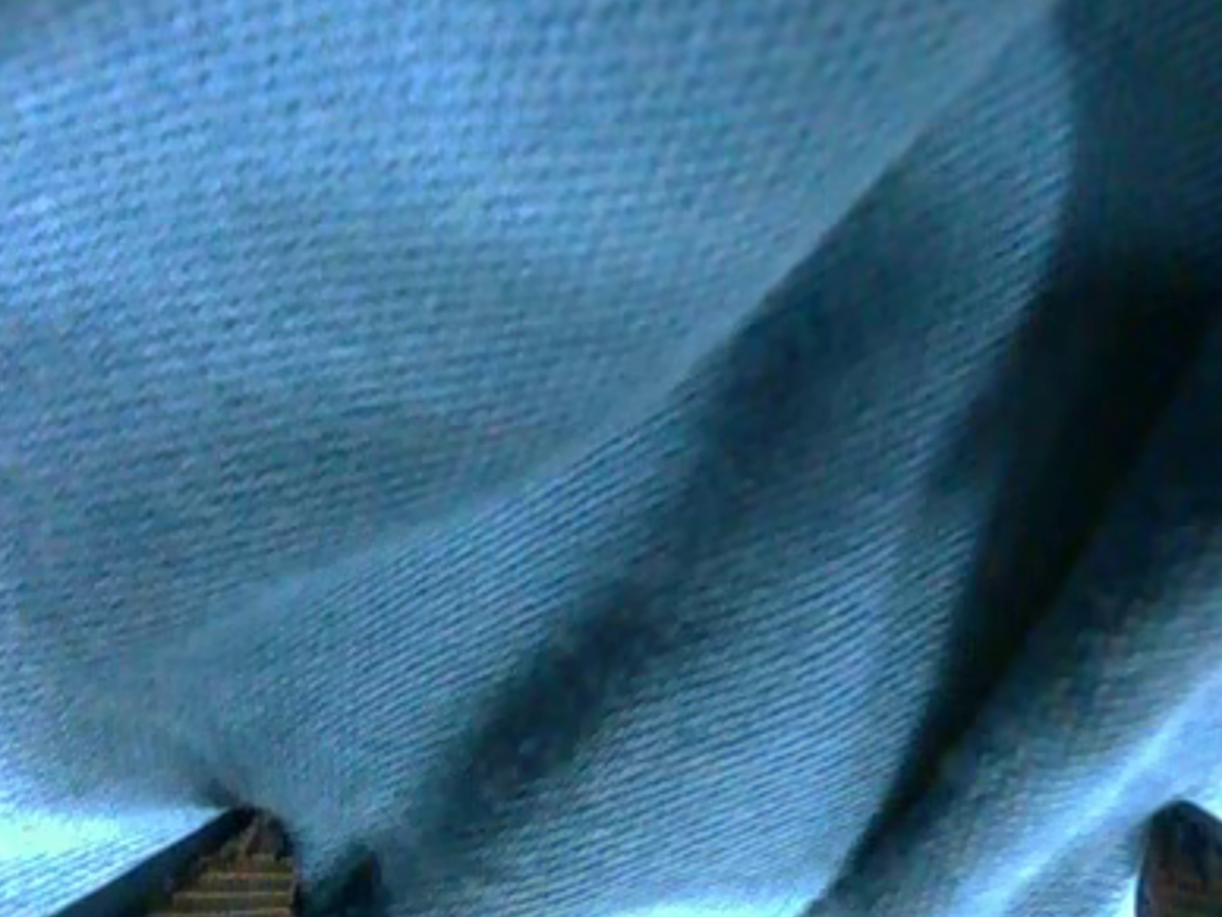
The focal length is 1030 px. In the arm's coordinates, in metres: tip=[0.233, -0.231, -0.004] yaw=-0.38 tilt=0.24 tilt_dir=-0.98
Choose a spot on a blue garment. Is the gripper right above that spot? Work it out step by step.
Blue garment: at (700, 420)
Going straight down, the gripper lands at: (716, 853)
Gap right in the image ≈ -0.001 m
Gap up in the image ≈ 0.043 m
Image right, in the arm's axes = (cos(yaw), sin(yaw)) = (cos(-0.38), sin(-0.38)) = (0.929, -0.371)
Image up, in the arm's axes = (-sin(yaw), cos(yaw)) = (0.371, 0.929)
Move = gap right * image right + gap up * image up = -0.001 * (0.929, -0.371) + 0.043 * (0.371, 0.929) = (0.015, 0.040) m
New position = tip + move = (0.233, -0.231) + (0.015, 0.040) = (0.248, -0.191) m
Distance to move = sqrt(0.015^2 + 0.040^2) = 0.043 m
Lined up (within 0.02 m)? 0.043 >= 0.02, so no
